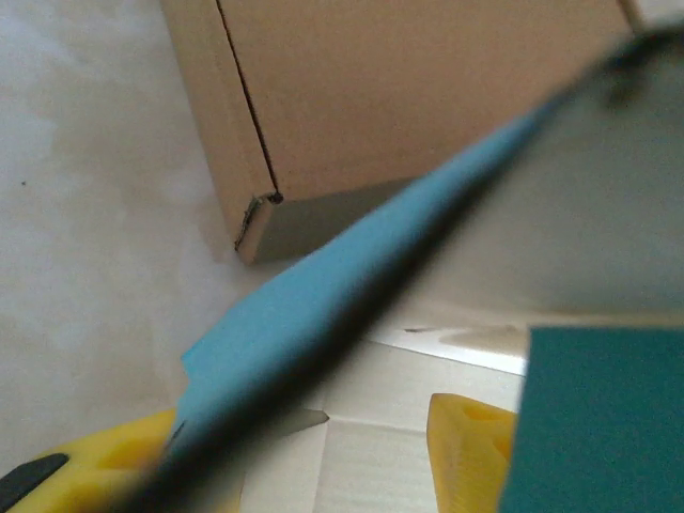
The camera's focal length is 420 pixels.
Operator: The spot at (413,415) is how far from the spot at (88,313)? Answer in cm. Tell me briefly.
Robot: Just about 10.7cm.
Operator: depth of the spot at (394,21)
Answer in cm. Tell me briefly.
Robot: Around 11.0cm.
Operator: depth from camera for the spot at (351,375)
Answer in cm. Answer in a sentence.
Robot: I'd estimate 13.9cm.
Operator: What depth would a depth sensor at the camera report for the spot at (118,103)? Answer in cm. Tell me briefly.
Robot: Around 13.3cm.
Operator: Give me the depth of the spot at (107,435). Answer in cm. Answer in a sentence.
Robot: The spot at (107,435) sits about 7.1cm away.
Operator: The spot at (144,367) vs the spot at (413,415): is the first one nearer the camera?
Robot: Yes.
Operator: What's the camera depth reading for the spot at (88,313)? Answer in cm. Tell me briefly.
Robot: Estimated at 11.8cm.
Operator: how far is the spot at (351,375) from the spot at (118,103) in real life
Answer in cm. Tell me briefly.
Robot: Estimated: 11.6cm.
